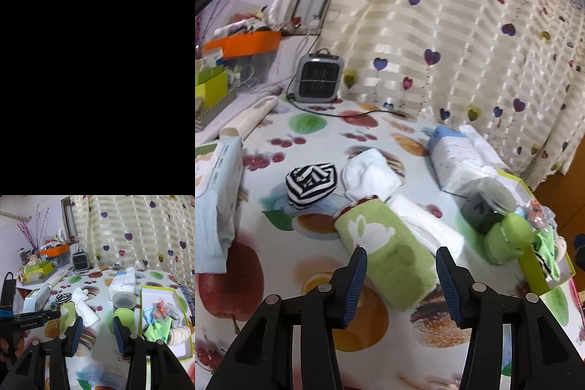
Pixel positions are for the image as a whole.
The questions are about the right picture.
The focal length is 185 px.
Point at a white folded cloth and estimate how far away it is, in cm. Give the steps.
Location: (424, 225)
Edge pixels: (388, 200), (460, 254)
Size in pixels = sqrt((460 - 388)^2 + (254 - 200)^2) = 90 px
Physical size ≈ 10.5 cm
Depth = focal length * physical size / size in pixels = 185 * 10.5 / 90 = 21.6 cm
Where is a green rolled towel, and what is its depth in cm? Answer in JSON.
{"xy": [389, 243], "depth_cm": 16.1}
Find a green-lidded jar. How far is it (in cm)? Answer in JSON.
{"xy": [509, 239], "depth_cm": 19.9}
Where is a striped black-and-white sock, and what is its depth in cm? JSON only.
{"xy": [310, 184], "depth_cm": 18.3}
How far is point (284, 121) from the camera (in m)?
0.294
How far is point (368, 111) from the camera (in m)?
0.441
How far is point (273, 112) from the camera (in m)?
0.309
